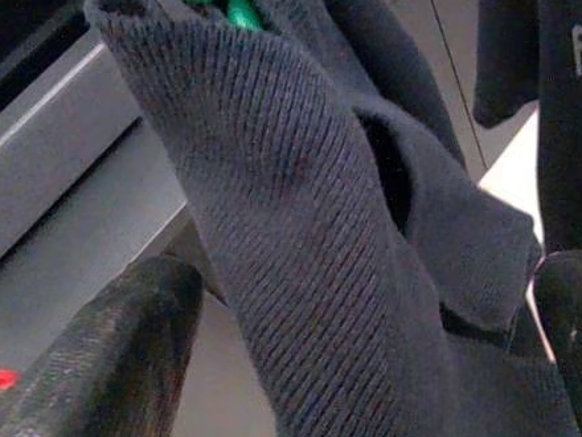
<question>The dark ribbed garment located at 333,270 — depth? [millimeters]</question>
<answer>About 69 millimeters from the camera.</answer>
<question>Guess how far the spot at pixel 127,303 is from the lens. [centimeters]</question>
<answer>About 7.6 centimeters.</answer>
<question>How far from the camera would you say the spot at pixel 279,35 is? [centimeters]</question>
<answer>Somewhere near 7.4 centimeters.</answer>
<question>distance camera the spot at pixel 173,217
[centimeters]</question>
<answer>Maybe 45.5 centimeters.</answer>
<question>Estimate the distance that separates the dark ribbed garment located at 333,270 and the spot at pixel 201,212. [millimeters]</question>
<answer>Looks like 22 millimeters.</answer>
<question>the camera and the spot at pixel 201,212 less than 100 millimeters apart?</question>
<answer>Yes.</answer>
